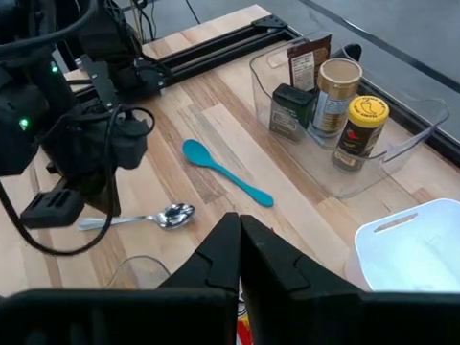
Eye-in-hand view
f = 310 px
- From end to end, how long is the yellow-lidded jar at pixel <369, 109>? Roughly is fine.
- ~4 inches
- What width must the gripper clear to close on the yellow-lidded jar at pixel <369, 109>? Roughly is fine.
- ~2 inches
- How far is it from the blue spoon at pixel <196, 153> over to the yellow-lidded jar at pixel <369, 109>? Roughly is fine.
- ~10 inches
- Give me the range from the camera to the yellow-lidded jar at pixel <369, 109>. Roughly is fine.
- ~16 inches
